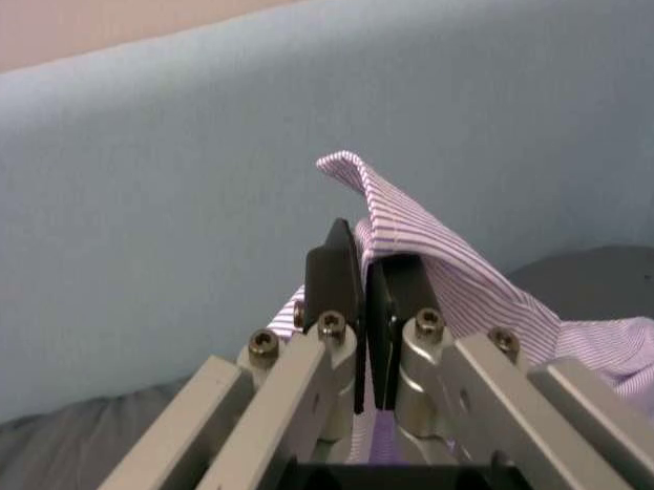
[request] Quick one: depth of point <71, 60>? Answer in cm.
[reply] I'd say 40.1cm.
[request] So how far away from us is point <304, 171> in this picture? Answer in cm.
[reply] 48.3cm, roughly.
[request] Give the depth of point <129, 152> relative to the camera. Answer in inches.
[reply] The camera is 16.9in from point <129, 152>.
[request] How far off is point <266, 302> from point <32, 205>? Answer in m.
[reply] Straight line: 0.328m.
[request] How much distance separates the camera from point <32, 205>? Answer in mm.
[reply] About 433mm.
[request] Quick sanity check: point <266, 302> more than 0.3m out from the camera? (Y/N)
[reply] Y
